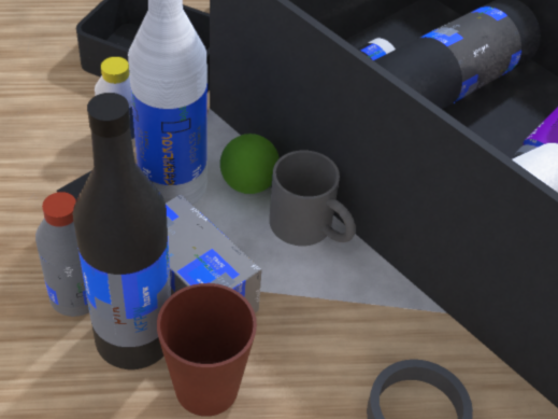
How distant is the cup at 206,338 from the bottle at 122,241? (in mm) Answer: Approximately 168 mm.
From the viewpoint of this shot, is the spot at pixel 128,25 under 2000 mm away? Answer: yes
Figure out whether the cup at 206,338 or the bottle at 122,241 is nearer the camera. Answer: The bottle, I think.
